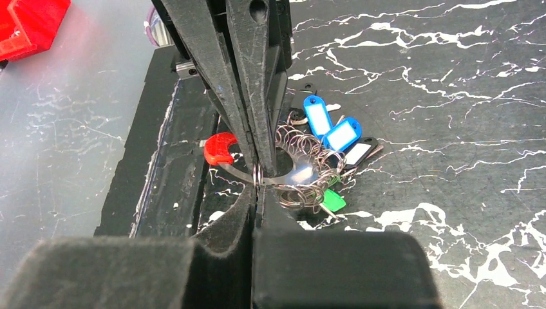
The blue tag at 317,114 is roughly 20 millimeters across.
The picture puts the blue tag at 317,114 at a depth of 262 millimeters.
